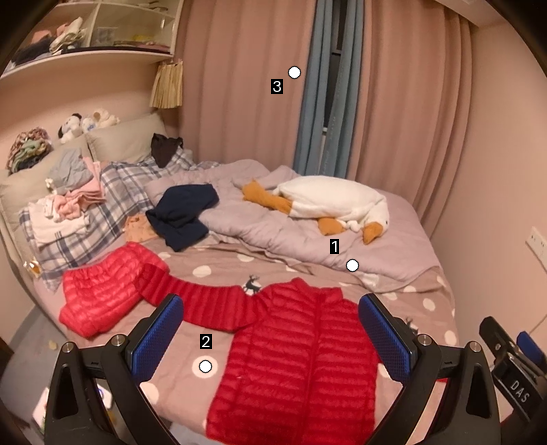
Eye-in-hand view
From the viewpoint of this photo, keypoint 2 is 45.8 cm away.
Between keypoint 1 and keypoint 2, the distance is 63.6 cm.
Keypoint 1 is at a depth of 78.1 cm.
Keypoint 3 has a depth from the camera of 112.2 cm.
